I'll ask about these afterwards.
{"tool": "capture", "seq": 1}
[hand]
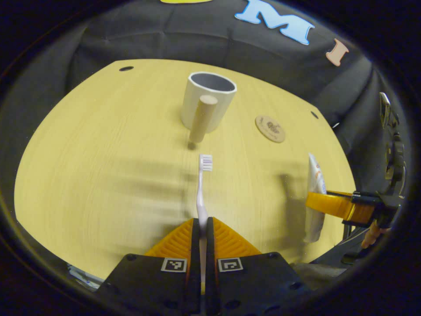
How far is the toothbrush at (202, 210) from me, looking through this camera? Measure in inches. 5.4 inches.
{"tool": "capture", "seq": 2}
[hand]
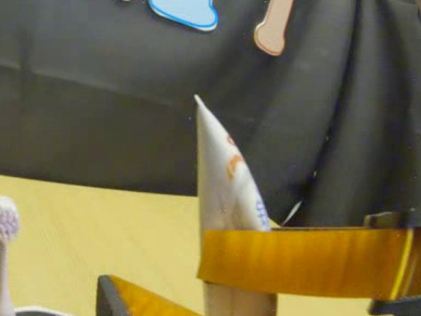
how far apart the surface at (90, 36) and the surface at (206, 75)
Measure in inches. 11.9 inches.
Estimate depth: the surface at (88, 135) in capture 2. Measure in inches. 26.4 inches.
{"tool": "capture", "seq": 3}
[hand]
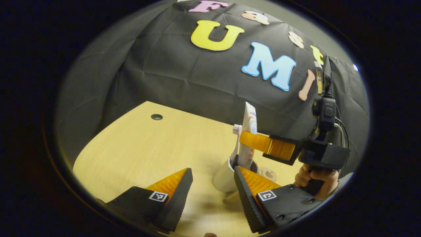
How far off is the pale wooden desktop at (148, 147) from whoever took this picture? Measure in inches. 12.3 inches.
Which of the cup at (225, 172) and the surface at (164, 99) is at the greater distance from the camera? The surface at (164, 99).
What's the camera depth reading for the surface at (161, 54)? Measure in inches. 19.7 inches.
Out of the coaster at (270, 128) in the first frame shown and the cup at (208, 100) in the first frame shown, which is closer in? The cup.
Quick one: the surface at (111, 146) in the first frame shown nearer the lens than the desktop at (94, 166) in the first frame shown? Nope.
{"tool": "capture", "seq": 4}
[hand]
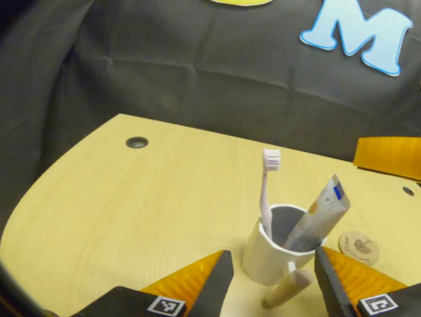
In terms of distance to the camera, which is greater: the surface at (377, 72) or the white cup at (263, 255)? The surface at (377, 72).
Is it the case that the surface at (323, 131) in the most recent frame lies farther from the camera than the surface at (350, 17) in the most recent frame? Yep.
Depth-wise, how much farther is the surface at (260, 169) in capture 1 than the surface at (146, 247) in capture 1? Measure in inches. 4.5 inches.
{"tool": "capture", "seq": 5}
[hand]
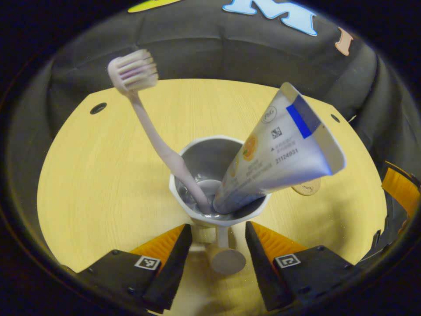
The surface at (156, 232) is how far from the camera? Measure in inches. 6.6 inches.
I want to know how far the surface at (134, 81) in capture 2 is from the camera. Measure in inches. 26.7 inches.
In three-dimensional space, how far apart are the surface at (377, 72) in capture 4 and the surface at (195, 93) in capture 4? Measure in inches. 23.5 inches.
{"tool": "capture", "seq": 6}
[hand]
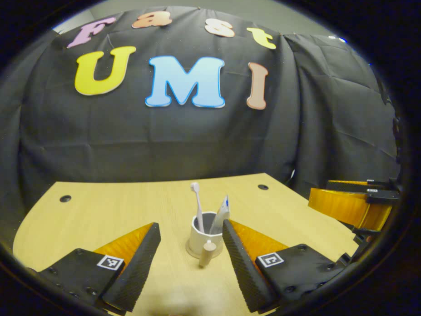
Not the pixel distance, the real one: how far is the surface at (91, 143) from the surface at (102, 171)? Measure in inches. 6.0 inches.
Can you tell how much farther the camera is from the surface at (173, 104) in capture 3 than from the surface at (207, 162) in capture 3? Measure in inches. 13.5 inches.
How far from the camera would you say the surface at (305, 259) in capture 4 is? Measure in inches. 7.2 inches.
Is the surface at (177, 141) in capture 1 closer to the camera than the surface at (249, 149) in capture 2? Yep.
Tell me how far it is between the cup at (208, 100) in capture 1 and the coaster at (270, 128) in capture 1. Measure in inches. 8.5 inches.
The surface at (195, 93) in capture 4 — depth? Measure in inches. 24.9 inches.
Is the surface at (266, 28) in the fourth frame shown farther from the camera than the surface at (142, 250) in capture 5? Yep.
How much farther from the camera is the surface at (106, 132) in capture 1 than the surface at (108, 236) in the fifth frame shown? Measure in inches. 1.8 inches.
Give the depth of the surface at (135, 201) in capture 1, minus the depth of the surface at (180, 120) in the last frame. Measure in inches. -15.9 inches.
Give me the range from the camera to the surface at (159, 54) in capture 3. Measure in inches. 19.7 inches.
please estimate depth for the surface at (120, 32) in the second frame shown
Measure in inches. 24.2 inches.
